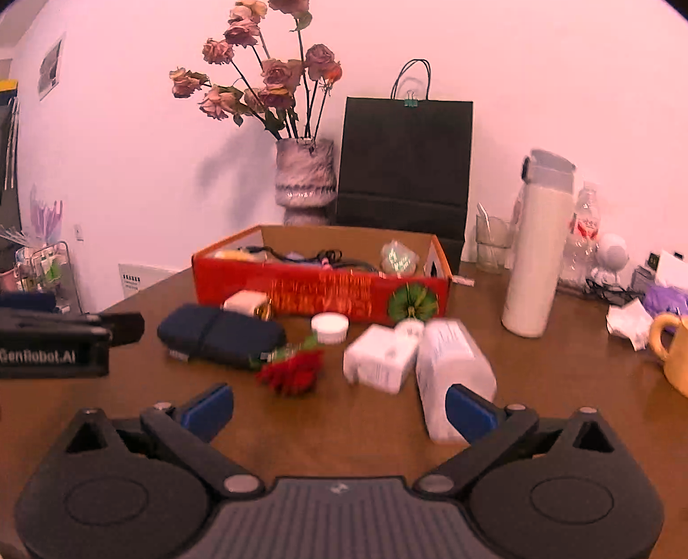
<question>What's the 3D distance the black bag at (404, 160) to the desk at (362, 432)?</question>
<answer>495 mm.</answer>
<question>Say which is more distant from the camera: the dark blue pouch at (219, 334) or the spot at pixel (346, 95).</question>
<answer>The spot at pixel (346, 95).</answer>
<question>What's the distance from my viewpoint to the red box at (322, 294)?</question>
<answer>385 mm.</answer>
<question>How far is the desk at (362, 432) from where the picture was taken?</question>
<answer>230 mm.</answer>
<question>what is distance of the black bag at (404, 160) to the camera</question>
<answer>581 mm.</answer>
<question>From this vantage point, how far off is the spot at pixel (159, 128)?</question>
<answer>880 mm.</answer>
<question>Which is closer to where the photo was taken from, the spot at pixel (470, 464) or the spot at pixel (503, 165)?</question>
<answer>The spot at pixel (470, 464).</answer>
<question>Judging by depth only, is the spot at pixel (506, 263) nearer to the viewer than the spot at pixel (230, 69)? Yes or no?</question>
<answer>Yes.</answer>
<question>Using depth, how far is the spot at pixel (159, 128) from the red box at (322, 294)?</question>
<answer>915 mm.</answer>
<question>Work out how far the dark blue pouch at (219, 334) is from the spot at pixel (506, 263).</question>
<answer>573 mm.</answer>
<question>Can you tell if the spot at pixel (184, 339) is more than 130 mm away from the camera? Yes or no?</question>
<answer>Yes.</answer>
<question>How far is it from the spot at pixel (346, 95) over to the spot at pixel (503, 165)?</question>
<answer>372 mm.</answer>
